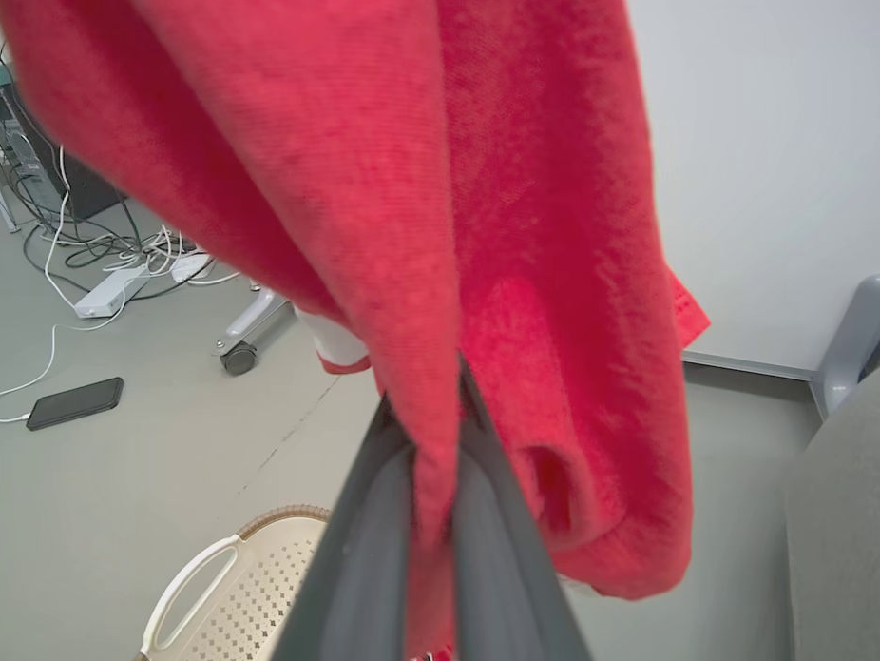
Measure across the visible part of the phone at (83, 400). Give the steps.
Actual size ≈ 17.1 cm
Edges: (29, 416), (121, 390)
Size in the image = √((121 - 29)² + (416 - 390)²) = 96 px
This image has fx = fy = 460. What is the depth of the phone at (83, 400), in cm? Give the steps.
Distance = focal length × actual size / size in the image = 460 × 17.1 / 96 = 81.9 cm
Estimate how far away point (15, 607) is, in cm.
55.8
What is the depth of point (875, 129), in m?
0.45
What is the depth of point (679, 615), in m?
0.49
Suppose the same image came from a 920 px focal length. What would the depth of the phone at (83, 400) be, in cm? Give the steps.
Distance = focal length × actual size / size in the image = 920 × 17.1 / 96 = 163.9 cm
